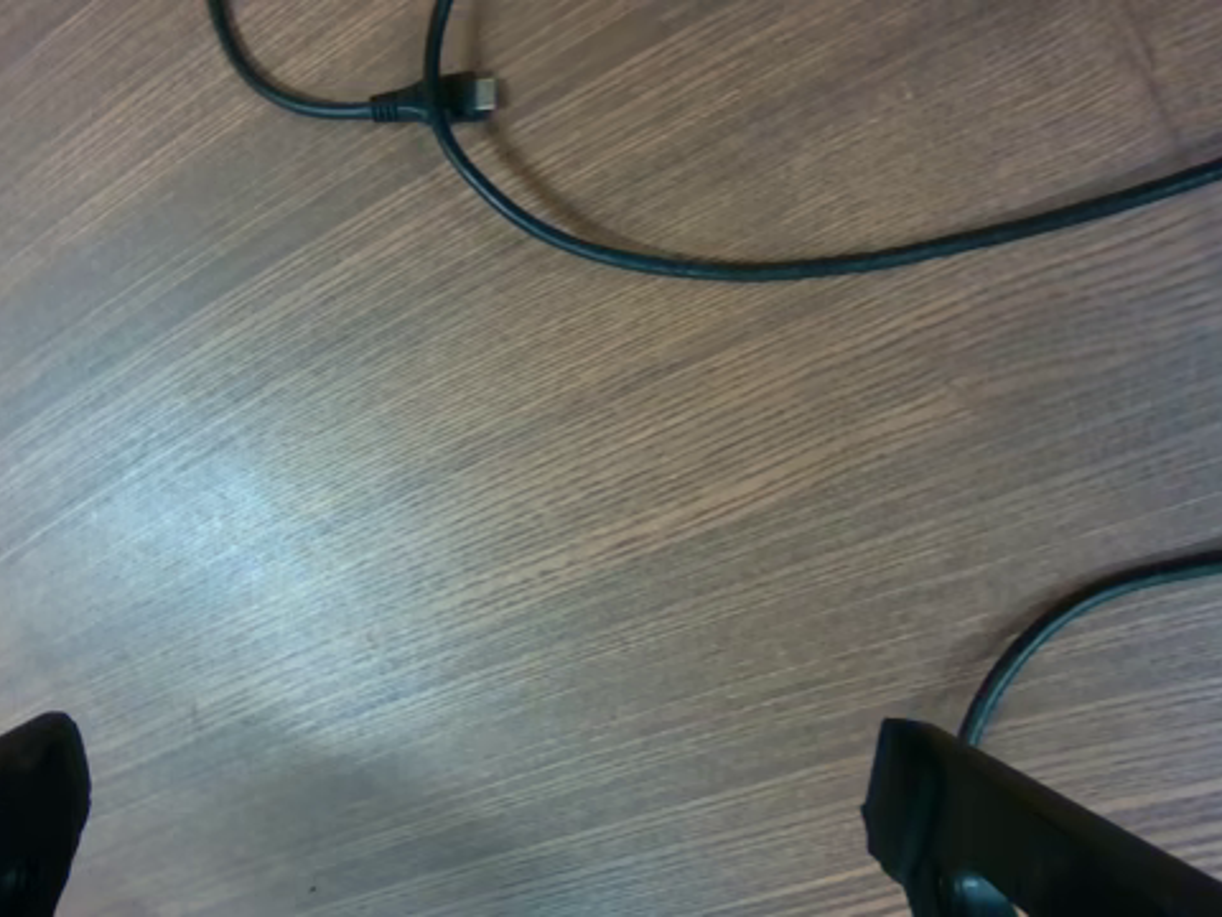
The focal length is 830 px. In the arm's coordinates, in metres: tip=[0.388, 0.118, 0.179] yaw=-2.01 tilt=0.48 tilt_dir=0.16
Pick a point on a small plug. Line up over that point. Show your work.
Small plug: pixel (400, 105)
Where the gripper would land: (651, 541)
Gap right in the picture ≈ -0.086 m
Gap up in the picture ≈ 0.148 m
Picture right, in the arm's axes = (cos(yaw), sin(yaw)) = (cos(-2.01), sin(-2.01)) = (-0.425, -0.905)
Picture up, in the arm's axes = (-sin(yaw), cos(yaw)) = (0.905, -0.425)
Move = gap right × picture right + gap up × picture up = -0.086 × (-0.425, -0.905) + 0.148 × (0.905, -0.425) = (0.170, 0.015) m
Goal = tip + move = (0.388, 0.118) + (0.170, 0.015) = (0.558, 0.133) m
Length of the move = √(0.170² + 0.015²) = 0.171 m
Lined up before the move (within 0.02 m)? 0.171 ≥ 0.02, so no
